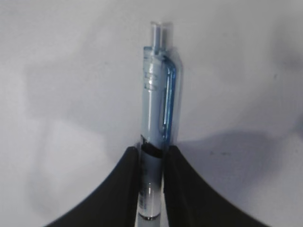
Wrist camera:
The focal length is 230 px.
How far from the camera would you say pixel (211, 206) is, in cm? 6.9 centimeters
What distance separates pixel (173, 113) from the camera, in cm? 11.6 centimeters
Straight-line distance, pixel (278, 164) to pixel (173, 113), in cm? 5.7 centimeters
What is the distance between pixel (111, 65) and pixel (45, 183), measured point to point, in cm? 7.7 centimeters
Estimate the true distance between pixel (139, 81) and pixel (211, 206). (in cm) 6.7 centimeters
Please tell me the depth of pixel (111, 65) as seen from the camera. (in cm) 11.6 centimeters
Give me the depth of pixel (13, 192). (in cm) 13.5 centimeters
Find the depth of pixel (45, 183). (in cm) 13.2 centimeters
